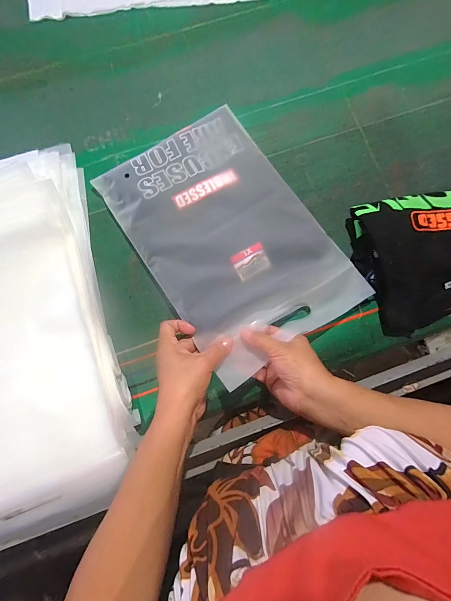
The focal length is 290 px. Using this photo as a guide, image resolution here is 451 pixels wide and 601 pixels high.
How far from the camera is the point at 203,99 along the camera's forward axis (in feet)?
1.53

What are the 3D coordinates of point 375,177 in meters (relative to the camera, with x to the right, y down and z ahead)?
(0.232, -0.190, 0.443)

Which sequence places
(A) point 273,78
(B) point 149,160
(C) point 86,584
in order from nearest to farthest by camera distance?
(C) point 86,584 < (B) point 149,160 < (A) point 273,78

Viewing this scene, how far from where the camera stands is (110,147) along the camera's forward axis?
0.46m

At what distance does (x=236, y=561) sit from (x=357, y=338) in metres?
0.29

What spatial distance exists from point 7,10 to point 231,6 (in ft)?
1.29

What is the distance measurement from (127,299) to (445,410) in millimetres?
394

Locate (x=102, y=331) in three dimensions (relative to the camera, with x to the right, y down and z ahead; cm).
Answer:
(-16.5, 4.2, 38.2)

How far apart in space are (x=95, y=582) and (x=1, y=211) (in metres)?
0.44

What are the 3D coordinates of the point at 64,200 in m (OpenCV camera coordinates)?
(-0.235, -0.146, 0.419)

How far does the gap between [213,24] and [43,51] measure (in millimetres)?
294

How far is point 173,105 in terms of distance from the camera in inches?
18.31

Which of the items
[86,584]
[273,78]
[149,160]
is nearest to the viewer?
[86,584]

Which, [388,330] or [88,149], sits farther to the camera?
[88,149]

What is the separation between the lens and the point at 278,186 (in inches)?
16.50

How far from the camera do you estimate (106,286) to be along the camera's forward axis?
409 mm

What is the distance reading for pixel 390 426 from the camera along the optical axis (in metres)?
0.29

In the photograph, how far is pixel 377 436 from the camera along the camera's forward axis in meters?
0.27

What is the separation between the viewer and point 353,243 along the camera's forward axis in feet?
1.37

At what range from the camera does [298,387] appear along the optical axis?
0.31 meters

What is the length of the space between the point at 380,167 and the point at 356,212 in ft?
0.37

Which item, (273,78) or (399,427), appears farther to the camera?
(273,78)
